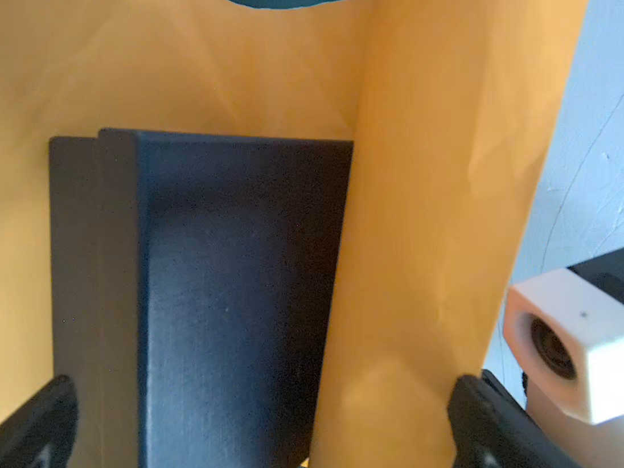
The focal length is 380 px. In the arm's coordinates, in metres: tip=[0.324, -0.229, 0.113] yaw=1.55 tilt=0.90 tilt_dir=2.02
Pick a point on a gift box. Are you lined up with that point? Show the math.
Gift box: at (230, 303)
Going straight down, the gripper lands at: (207, 369)
Offset right in the image ≈ 0.009 m
Offset up in the image ≈ 0.016 m
Image right, in the arm's axes = (cos(yaw), sin(yaw)) = (cos(1.55), sin(1.55)) = (0.021, 1.000)
Image up, in the arm's axes = (-sin(yaw), cos(yaw)) = (-1.000, 0.021)
Move = offset right · image right + offset up · image up = 0.009 · (0.021, 1.000) + 0.016 · (-1.000, 0.021) = (-0.016, 0.009) m
New position = tip + move = (0.324, -0.229) + (-0.016, 0.009) = (0.308, -0.220) m
Length of the move = √((-0.016)² + 0.009²) = 0.018 m
Lined up (within 0.02 m)? 0.018 < 0.02, so yes
